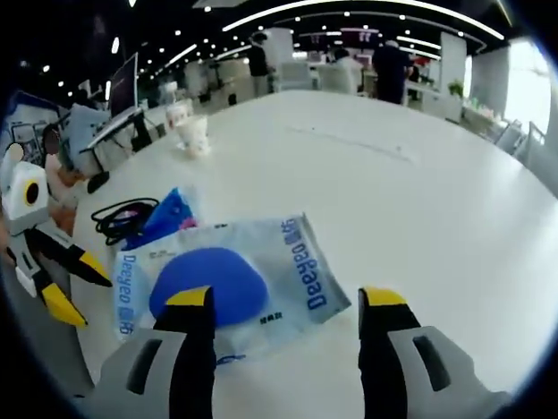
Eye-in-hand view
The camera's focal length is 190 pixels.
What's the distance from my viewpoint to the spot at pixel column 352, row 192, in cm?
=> Somewhere near 22.6 centimeters.
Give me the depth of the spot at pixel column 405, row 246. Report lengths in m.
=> The depth is 0.157 meters.
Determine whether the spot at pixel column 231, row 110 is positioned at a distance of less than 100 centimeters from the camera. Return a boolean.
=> true
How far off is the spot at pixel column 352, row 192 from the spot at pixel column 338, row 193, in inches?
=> Somewhere around 0.8 inches.
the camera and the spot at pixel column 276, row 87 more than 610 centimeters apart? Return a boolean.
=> false
